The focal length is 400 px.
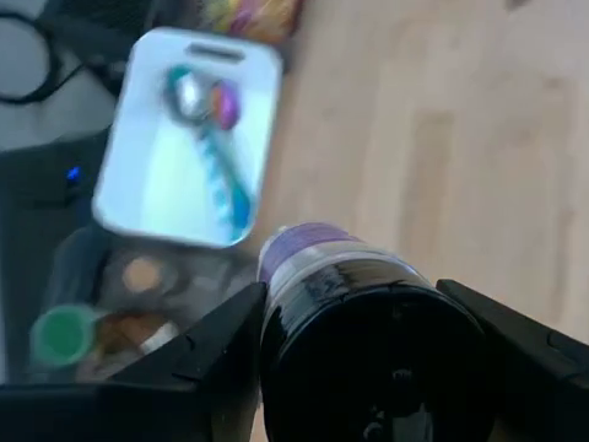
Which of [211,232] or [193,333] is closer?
[193,333]

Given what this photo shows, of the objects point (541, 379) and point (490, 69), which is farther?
point (490, 69)

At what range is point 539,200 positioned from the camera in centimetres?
44.6

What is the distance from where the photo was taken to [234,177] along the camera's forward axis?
413mm

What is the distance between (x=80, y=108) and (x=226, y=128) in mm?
158

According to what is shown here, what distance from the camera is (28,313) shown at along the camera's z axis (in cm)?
40.4

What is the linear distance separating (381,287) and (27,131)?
0.48 meters

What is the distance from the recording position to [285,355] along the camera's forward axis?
0.07 metres

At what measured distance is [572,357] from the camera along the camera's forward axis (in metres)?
0.06

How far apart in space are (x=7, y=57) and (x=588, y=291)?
696 millimetres

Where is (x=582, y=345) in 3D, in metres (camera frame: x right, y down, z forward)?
(0.050, 0.021, 0.065)

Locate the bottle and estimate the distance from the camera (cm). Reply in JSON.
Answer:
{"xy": [340, 306], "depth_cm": 6.7}

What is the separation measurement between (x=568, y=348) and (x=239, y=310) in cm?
6.2

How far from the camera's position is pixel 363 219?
0.43 metres

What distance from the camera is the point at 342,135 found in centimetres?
44.9

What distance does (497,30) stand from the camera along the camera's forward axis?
47.6 centimetres

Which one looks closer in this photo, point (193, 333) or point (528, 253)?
point (193, 333)

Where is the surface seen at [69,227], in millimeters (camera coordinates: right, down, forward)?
(-230, 7, 416)
